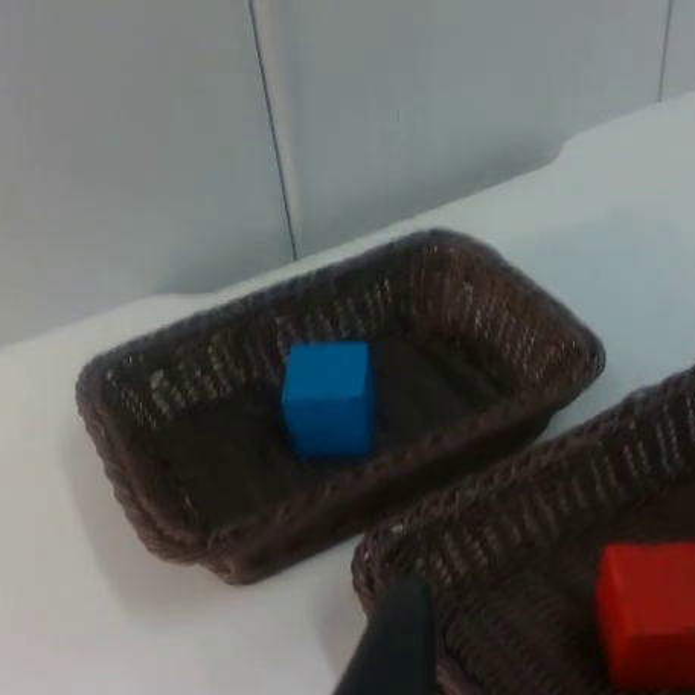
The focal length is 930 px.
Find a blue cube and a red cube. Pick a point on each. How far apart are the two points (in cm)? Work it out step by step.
Blue cube: pixel (329, 397), depth ~ 54.9 cm
Red cube: pixel (662, 614), depth ~ 42.9 cm
Offset in the image plane ~ 18.4 cm
Depth offset = 54.9 - 42.9 = 12.0 cm
Total distance = sqrt(offset in the image plane**2 + depth offset**2) = sqrt(18.4**2 + 12.0**2) = 22.0 cm
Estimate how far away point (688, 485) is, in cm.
55.2
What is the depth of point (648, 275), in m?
0.730
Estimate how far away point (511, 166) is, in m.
0.892
